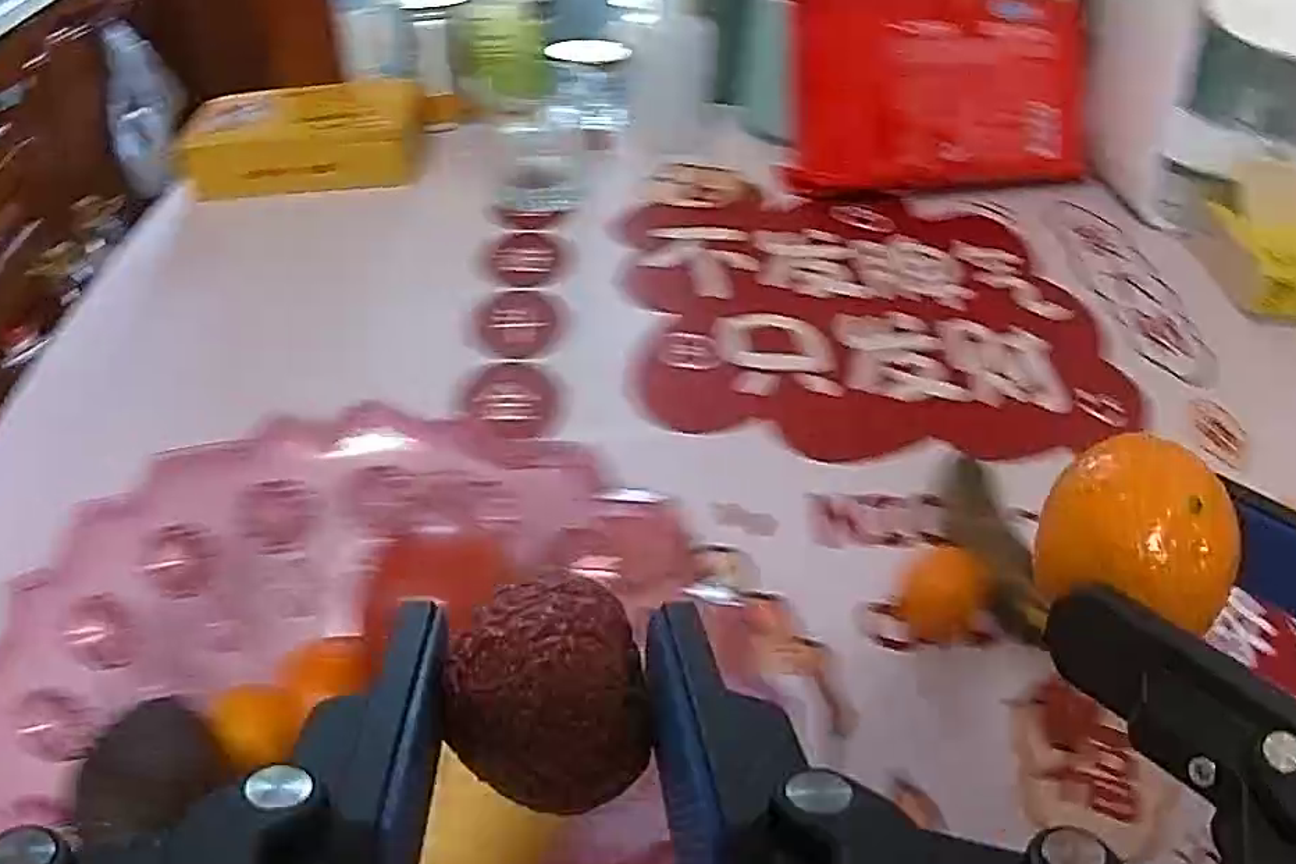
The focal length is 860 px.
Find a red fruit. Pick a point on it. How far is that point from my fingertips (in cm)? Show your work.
Where the fingertips would meet: pixel (531, 638), depth ~ 13.1 cm
Red fruit: pixel (435, 565), depth ~ 26.9 cm
Ahead = object depth - fingertip depth = 26.9 - 13.1 = 13.8 cm
Right of the fingertips ~ -3.1 cm
Down from the fingertips ~ 1.3 cm
Distance = sqrt(ahead**2 + right**2 + down**2) = sqrt(13.8**2 + (-3.1)**2 + 1.3**2) = 14.2 cm
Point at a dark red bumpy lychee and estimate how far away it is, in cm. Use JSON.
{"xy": [547, 693], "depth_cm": 10.6}
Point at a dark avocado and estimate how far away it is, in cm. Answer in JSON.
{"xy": [150, 767], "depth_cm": 23.2}
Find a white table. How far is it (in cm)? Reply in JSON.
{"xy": [317, 294], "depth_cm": 52.3}
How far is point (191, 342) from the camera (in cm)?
49.2
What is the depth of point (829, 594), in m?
0.348
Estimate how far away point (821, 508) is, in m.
0.385
